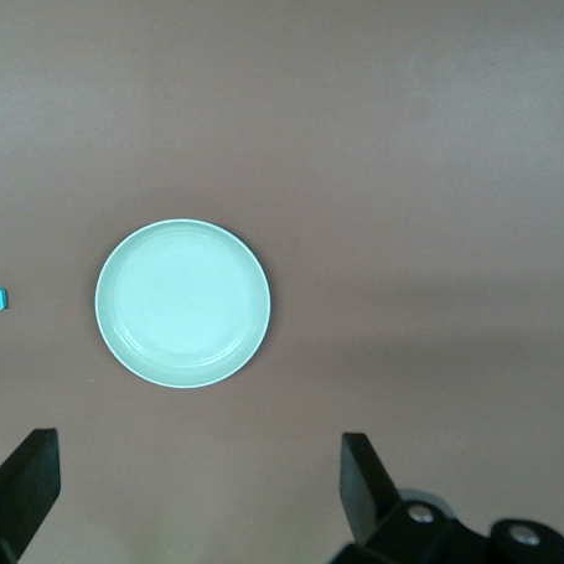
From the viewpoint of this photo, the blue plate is 565 mm away.
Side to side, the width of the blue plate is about 198 mm.
